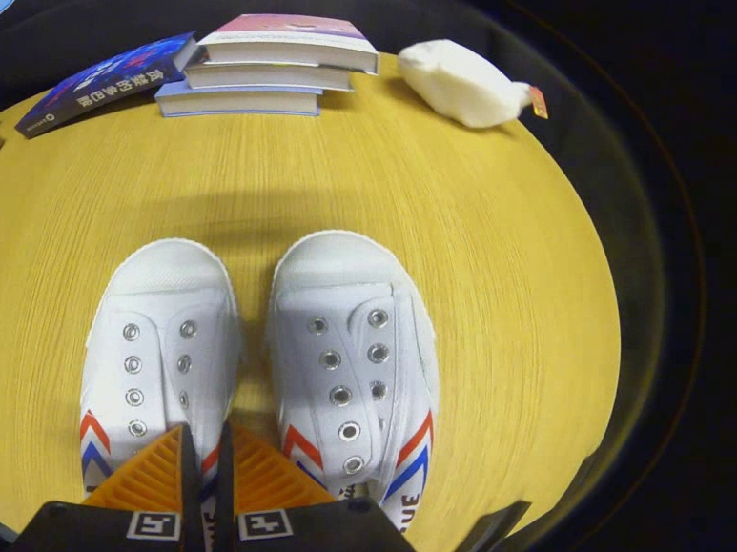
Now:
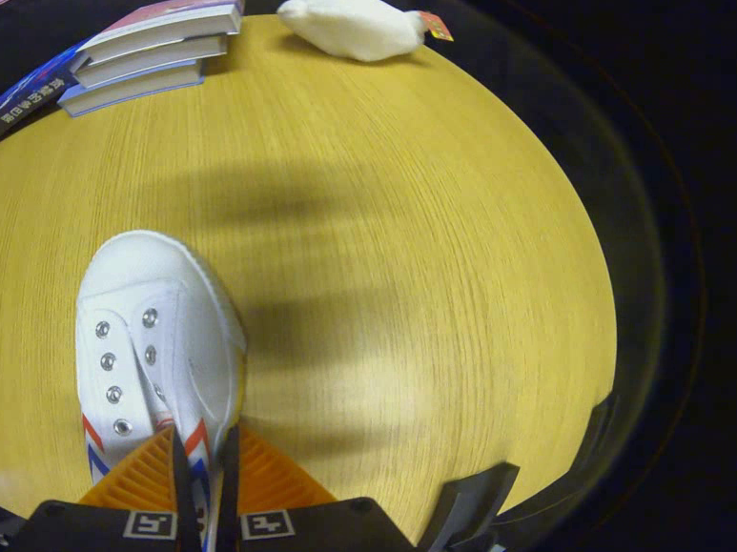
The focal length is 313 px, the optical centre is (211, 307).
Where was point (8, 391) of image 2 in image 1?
[54, 419]
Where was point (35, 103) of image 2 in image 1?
[123, 91]
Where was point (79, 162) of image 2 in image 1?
[178, 169]
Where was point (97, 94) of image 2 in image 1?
[202, 98]
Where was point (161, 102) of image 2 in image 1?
[275, 125]
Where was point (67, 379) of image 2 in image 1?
hidden
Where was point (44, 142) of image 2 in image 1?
[127, 137]
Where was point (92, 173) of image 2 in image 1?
[198, 186]
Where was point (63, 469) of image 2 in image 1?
hidden
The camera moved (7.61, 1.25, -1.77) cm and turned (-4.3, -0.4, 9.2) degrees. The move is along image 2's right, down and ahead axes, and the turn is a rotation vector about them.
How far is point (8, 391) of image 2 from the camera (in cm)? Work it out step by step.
Match in image 1: (54, 419)
Lens distortion: too large to triangulate
Depth ≈ 21.6 cm
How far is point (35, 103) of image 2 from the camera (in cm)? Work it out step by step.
Match in image 1: (123, 91)
Lens distortion: too large to triangulate
Depth ≈ 26.7 cm
